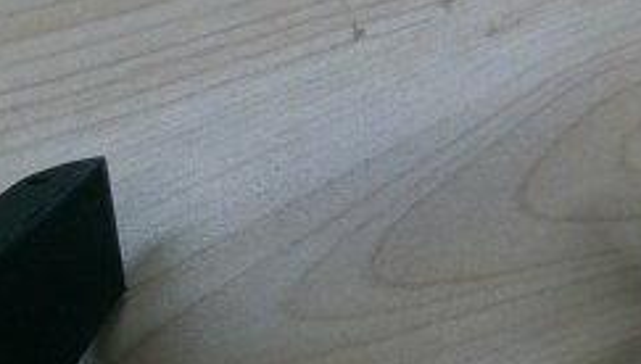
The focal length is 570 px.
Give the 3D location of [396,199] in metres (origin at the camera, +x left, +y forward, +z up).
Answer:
(-0.014, 0.102, -0.003)

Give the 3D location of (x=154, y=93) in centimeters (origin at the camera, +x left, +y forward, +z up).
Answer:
(3.2, 11.2, 1.7)

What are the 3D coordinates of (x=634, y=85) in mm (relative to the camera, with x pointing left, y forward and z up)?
(-62, 110, 19)

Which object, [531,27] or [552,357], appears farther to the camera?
[531,27]

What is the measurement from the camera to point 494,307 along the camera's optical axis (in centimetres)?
9.3

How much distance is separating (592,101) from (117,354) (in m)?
0.097

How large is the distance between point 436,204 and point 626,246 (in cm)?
3.3

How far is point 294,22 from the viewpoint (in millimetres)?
118

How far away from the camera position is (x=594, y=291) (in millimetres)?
94

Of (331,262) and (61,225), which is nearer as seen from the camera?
(61,225)

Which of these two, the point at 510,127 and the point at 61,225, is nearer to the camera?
the point at 61,225

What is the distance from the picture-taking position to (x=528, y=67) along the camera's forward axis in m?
0.113

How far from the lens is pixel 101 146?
0.107 m

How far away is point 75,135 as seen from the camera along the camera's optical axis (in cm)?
10.8

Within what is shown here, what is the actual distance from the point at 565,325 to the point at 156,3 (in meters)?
0.100

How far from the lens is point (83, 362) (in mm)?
92

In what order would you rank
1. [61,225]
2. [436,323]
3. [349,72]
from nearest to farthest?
1. [61,225]
2. [436,323]
3. [349,72]

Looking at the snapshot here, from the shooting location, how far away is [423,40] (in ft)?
0.379

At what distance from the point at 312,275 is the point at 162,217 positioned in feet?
0.094

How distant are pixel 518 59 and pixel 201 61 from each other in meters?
0.063

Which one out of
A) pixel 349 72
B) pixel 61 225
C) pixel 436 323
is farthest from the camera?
pixel 349 72

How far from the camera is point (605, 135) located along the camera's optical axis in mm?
106

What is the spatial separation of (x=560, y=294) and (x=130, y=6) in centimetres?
10.1
